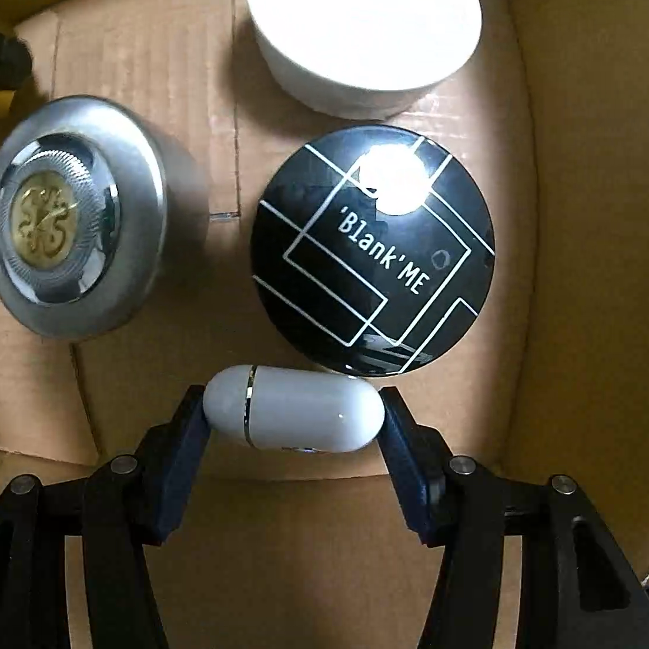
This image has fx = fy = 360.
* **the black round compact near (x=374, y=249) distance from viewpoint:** 9.8 cm.
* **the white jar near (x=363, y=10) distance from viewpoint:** 6.4 cm.
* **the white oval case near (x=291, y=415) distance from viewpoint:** 9.4 cm.
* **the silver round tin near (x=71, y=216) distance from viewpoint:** 7.2 cm.
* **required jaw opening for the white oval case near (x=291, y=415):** 2.3 cm.
